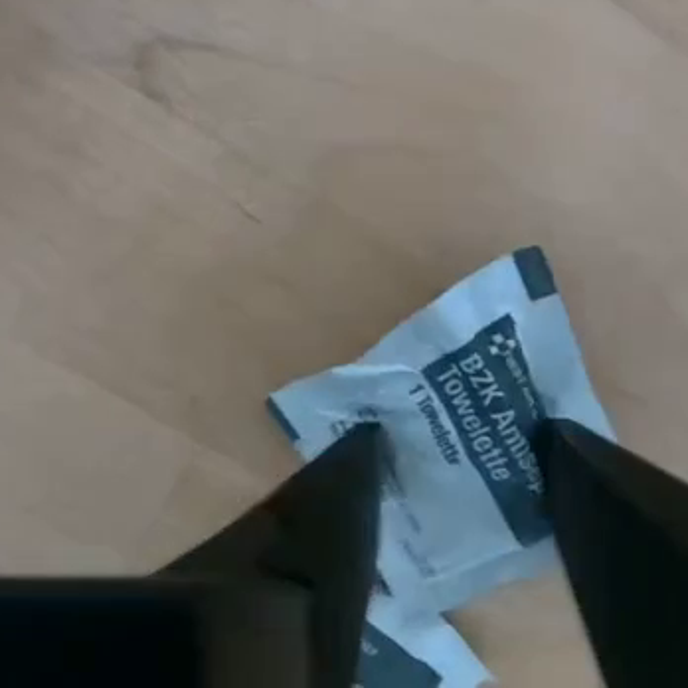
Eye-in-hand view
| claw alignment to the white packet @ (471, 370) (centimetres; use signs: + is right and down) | [0.0, -1.7] |
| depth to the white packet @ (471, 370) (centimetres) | 9.7 |
